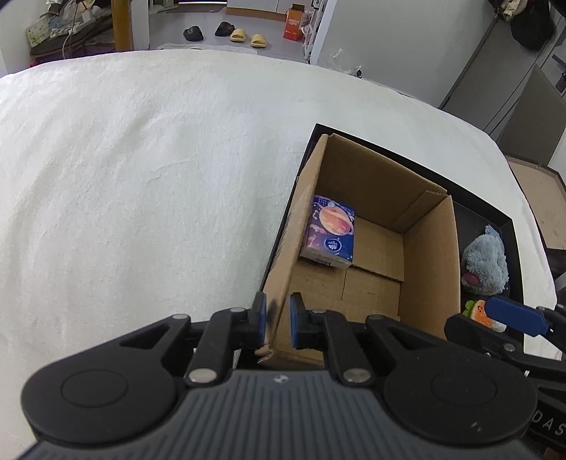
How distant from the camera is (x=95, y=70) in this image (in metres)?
0.403

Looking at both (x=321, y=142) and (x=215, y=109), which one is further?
(x=215, y=109)

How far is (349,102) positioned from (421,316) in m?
0.418

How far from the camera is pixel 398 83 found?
51.52 inches

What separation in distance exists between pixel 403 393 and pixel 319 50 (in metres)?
1.588

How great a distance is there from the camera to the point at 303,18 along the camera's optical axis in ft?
4.655

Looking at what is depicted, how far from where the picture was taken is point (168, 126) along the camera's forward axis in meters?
0.344

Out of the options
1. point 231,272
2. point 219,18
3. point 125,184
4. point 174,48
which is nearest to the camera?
point 231,272

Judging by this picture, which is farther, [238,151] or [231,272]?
[238,151]

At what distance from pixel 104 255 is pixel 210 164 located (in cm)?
17.1

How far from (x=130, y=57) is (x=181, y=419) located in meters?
0.686

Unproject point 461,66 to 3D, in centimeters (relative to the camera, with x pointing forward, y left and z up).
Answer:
(107.6, -112.0, 104.1)

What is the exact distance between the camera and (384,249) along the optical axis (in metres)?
0.284

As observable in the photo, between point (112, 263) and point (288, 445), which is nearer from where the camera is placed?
point (288, 445)

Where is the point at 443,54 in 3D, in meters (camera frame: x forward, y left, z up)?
(1.049, -0.963, 1.069)

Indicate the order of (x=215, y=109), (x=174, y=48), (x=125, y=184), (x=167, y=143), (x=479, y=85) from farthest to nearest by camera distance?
(x=174, y=48), (x=479, y=85), (x=215, y=109), (x=167, y=143), (x=125, y=184)

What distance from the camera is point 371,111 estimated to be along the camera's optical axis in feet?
1.507

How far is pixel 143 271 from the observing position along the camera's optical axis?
0.779 feet

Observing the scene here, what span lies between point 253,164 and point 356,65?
4.358 feet

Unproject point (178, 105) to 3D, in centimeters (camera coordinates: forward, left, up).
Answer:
(37.1, 16.7, 21.3)

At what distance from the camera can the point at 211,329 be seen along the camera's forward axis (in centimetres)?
8.5

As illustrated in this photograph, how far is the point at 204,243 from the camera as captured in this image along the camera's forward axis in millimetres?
265

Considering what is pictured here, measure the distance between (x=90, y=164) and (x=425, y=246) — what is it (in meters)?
0.438
